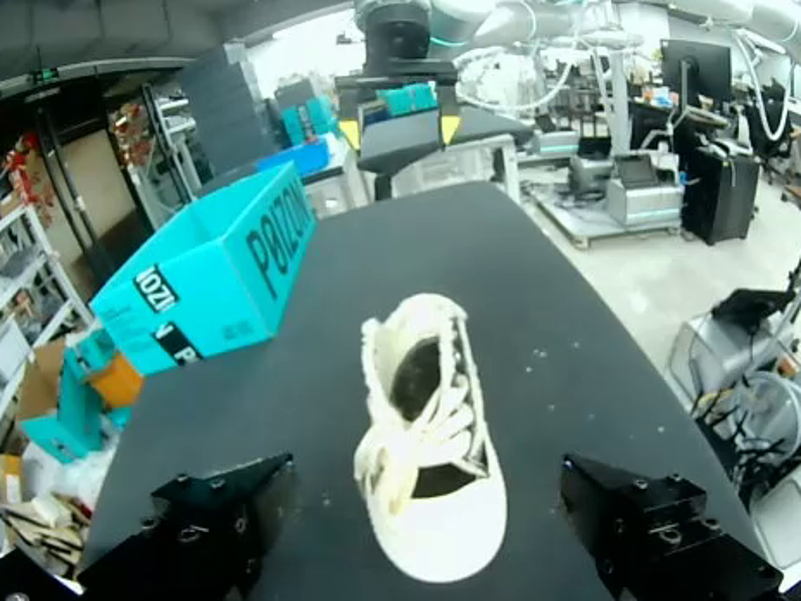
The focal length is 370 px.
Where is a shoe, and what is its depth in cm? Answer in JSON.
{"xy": [423, 448], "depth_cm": 21.2}
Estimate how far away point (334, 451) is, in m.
0.312
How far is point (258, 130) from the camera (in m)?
1.456
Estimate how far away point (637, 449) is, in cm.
24.8
